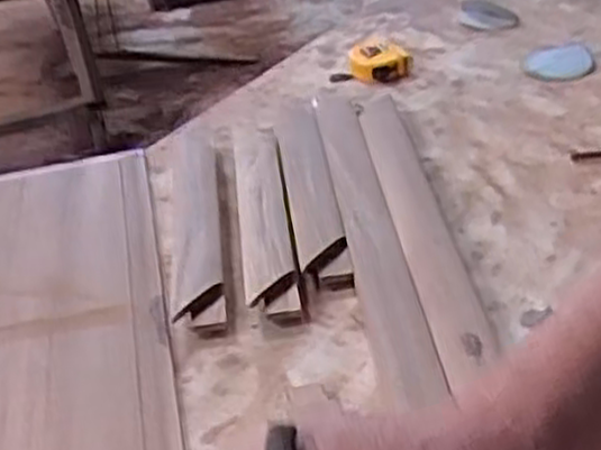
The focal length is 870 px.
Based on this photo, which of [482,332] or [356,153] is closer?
[482,332]

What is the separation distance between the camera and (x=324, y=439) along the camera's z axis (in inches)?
11.19

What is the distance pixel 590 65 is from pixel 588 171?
251mm

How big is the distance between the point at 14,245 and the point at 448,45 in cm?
65.3

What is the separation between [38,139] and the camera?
2467mm

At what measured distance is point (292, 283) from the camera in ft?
2.525

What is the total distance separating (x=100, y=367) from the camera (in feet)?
2.388

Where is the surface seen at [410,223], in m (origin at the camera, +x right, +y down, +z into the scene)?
(0.105, -0.001, 0.829)

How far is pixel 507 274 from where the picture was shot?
2.579ft

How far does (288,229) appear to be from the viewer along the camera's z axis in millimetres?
826

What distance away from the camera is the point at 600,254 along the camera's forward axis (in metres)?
0.761

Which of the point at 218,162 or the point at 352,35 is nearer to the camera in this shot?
the point at 218,162

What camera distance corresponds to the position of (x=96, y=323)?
76.8 centimetres

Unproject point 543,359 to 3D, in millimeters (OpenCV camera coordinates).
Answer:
(88, 49, 312)

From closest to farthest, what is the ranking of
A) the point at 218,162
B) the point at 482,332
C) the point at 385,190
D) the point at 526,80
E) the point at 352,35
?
the point at 482,332 → the point at 385,190 → the point at 218,162 → the point at 526,80 → the point at 352,35

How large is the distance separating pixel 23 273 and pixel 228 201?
0.234m

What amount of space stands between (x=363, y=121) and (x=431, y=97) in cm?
12.3

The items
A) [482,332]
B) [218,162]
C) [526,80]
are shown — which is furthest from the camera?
[526,80]

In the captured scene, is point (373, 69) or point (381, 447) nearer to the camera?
point (381, 447)

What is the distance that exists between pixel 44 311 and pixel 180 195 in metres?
0.211

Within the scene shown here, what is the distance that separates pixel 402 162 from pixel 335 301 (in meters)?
0.234

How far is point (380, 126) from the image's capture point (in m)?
1.004

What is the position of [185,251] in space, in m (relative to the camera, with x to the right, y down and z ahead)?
(-0.109, 0.026, 0.835)
